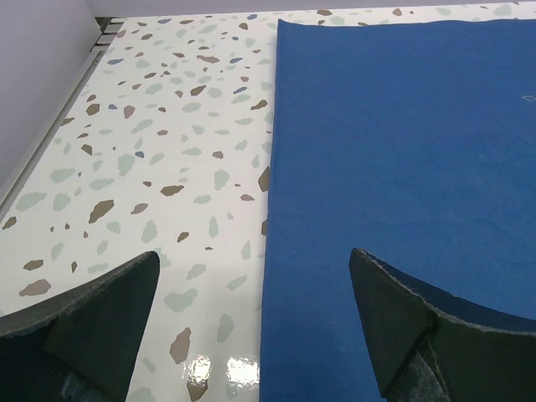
Q: I need to line up with the blue cloth at x=404, y=154. How far sideways in metres? Roughly is fine.
A: For the blue cloth at x=404, y=154: 0.12 meters right.
Q: In gripper-forward terms, how far away is the blue cloth at x=404, y=154 from the tips in metres? Roughly is fine.
A: Looks like 0.13 meters.
